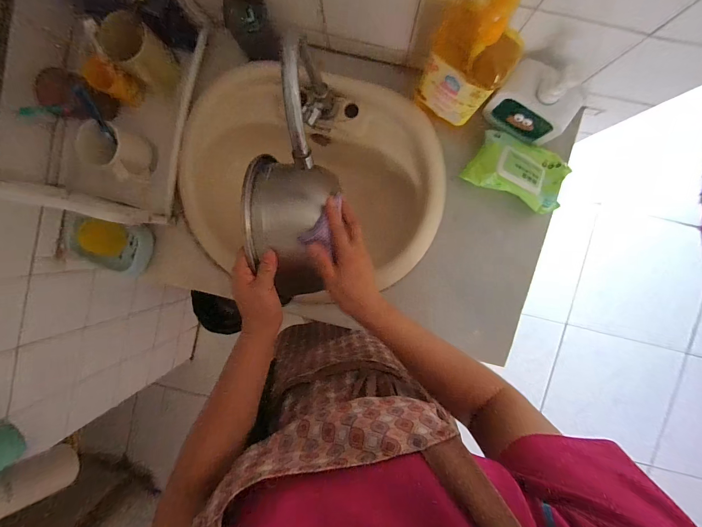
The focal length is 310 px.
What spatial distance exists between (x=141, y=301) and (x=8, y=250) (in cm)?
39.1

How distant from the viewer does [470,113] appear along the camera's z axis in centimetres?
51.6

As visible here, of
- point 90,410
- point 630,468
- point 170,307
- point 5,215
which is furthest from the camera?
point 170,307

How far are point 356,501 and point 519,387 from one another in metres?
1.475

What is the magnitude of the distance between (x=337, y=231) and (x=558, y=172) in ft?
1.412

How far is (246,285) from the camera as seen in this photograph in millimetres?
380

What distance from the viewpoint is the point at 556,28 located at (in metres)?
0.432

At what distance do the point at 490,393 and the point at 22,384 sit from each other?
89.2 cm

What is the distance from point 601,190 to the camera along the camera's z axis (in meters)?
1.396

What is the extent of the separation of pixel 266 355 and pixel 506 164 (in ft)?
1.633

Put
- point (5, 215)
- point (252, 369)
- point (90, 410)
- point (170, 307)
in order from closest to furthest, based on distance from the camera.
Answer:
point (252, 369) → point (5, 215) → point (90, 410) → point (170, 307)

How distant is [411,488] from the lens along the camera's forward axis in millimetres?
230

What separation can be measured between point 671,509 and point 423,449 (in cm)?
16.8

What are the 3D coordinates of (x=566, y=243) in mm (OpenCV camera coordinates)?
(923, -85, 1333)

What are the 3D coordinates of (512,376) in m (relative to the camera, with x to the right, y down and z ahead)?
(0.753, 0.526, 1.454)

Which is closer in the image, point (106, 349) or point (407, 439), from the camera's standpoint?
point (407, 439)

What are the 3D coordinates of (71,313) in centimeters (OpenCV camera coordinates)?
(-64.4, 11.6, 72.0)

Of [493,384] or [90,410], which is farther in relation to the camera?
[90,410]

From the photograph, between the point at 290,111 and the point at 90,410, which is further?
the point at 90,410

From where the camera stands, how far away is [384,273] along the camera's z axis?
2.063 feet

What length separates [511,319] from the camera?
2.051 feet

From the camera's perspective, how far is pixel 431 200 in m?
0.603

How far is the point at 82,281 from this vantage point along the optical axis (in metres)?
0.724
